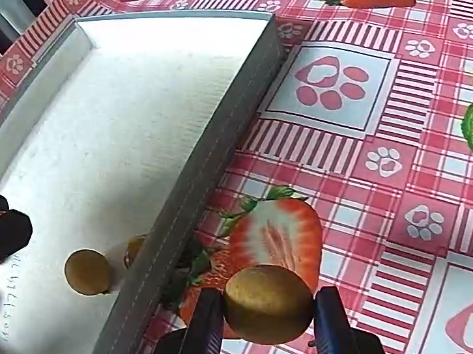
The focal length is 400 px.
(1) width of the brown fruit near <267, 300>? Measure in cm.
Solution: 2.6 centimeters
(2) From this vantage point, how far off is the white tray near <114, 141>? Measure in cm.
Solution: Approximately 26.3 centimeters.
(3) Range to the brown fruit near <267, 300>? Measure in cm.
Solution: That's 11.1 centimeters.
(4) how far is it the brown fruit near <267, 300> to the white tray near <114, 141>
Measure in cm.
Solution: Somewhere around 19.8 centimeters.
